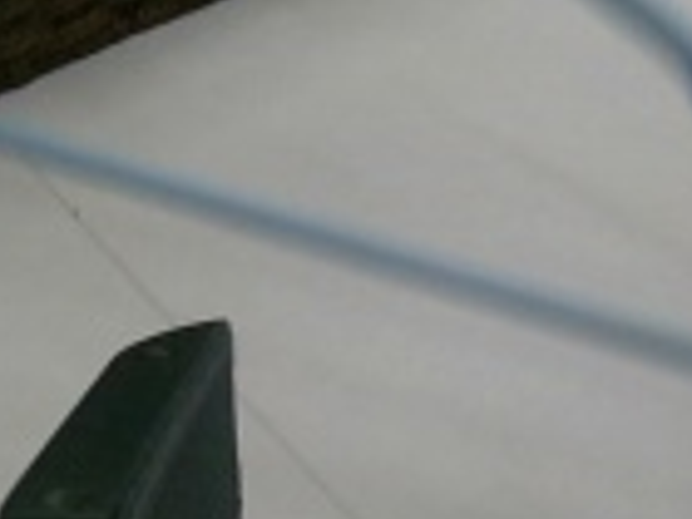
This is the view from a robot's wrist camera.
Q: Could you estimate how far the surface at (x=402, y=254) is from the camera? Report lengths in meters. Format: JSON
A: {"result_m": 0.303}
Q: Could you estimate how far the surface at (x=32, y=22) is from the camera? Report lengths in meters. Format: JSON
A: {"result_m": 0.393}
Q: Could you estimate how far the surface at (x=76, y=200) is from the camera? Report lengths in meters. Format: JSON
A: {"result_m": 0.346}
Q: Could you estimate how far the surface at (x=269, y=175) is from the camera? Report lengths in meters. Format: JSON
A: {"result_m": 0.341}
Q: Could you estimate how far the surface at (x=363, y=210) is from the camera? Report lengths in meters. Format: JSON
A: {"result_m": 0.321}
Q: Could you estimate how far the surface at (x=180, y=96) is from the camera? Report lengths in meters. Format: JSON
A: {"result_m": 0.384}
